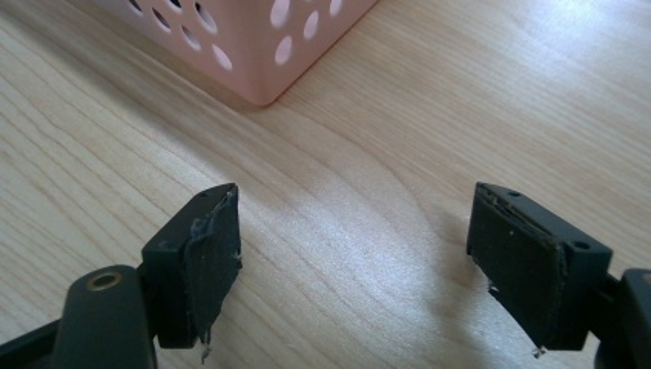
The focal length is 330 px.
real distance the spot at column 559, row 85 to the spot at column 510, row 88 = 2 centimetres
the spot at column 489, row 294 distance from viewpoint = 10 centimetres
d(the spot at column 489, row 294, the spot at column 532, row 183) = 4 centimetres
